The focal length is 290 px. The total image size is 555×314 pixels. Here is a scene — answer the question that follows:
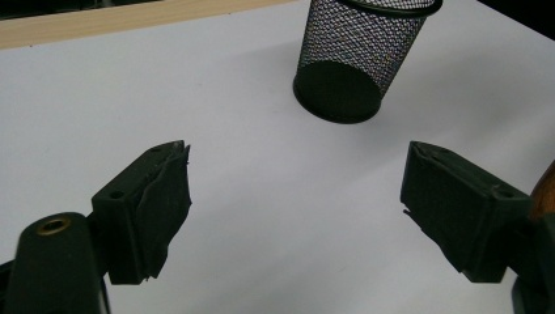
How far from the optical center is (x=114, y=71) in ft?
0.82

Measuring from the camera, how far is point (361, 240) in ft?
0.59

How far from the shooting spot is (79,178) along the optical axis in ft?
0.60

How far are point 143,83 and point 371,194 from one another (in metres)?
0.21

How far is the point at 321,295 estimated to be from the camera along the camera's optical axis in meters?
0.16

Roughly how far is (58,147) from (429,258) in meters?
0.26

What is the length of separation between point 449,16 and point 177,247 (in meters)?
0.46

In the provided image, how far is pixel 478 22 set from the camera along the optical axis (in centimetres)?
40.2

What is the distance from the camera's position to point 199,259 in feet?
0.53

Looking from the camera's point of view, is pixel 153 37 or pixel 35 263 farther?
pixel 153 37

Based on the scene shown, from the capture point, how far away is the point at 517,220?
0.220ft

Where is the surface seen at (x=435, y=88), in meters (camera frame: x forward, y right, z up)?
(0.292, 0.163, 0.071)

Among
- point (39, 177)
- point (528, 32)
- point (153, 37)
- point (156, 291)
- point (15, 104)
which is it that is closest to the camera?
point (156, 291)

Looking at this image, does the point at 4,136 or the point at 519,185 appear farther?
the point at 519,185

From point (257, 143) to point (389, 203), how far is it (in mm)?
106

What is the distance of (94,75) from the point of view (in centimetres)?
24.5

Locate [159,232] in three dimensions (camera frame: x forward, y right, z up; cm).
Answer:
(7.8, -3.3, -2.1)

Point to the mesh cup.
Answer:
(356, 59)
